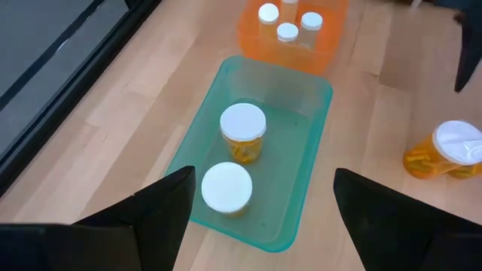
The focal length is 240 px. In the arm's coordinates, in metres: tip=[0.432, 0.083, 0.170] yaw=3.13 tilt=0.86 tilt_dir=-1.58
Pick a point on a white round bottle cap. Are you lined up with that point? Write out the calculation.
White round bottle cap: at (227, 185)
Going straight down, the gripper lands at: (253, 234)
Error right in the picture ≈ -0.024 m
Error up in the picture ≈ 0.032 m
Picture right, in the arm's axes = (cos(yaw), sin(yaw)) = (cos(3.13), sin(3.13)) = (-1.000, 0.012)
Picture up, in the arm's axes = (-sin(yaw), cos(yaw)) = (-0.012, -1.000)
Move = error right · picture right + error up · picture up = -0.024 · (-1.000, 0.012) + 0.032 · (-0.012, -1.000) = (0.024, -0.032) m
New position = tip + move = (0.432, 0.083) + (0.024, -0.032) = (0.456, 0.051) m
Distance to move = √(0.024² + (-0.032)²) = 0.040 m
Lined up (within 0.02 m)? 0.040 ≥ 0.02, so no
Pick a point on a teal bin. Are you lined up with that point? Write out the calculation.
Teal bin: at (290, 93)
Going straight down, the gripper lands at: (253, 234)
Error right in the picture ≈ 0.047 m
Error up in the picture ≈ 0.159 m
Picture right, in the arm's axes = (cos(yaw), sin(yaw)) = (cos(3.13), sin(3.13)) = (-1.000, 0.012)
Picture up, in the arm's axes = (-sin(yaw), cos(yaw)) = (-0.012, -1.000)
Move = error right · picture right + error up · picture up = 0.047 · (-1.000, 0.012) + 0.159 · (-0.012, -1.000) = (-0.049, -0.158) m
New position = tip + move = (0.432, 0.083) + (-0.049, -0.158) = (0.383, -0.075) m
Distance to move = √((-0.049)² + (-0.158)²) = 0.165 m
Lined up (within 0.02 m)? 0.165 ≥ 0.02, so no
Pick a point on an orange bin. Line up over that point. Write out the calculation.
Orange bin: at (290, 56)
Going straight down, the gripper lands at: (253, 234)
Error right in the picture ≈ 0.048 m
Error up in the picture ≈ 0.201 m
Picture right, in the arm's axes = (cos(yaw), sin(yaw)) = (cos(3.13), sin(3.13)) = (-1.000, 0.012)
Picture up, in the arm's axes = (-sin(yaw), cos(yaw)) = (-0.012, -1.000)
Move = error right · picture right + error up · picture up = 0.048 · (-1.000, 0.012) + 0.201 · (-0.012, -1.000) = (-0.050, -0.200) m
New position = tip + move = (0.432, 0.083) + (-0.050, -0.200) = (0.382, -0.117) m
Distance to move = √((-0.050)² + (-0.200)²) = 0.206 m
Already lined up (within 0.02 m)? 0.206 ≥ 0.02, so no
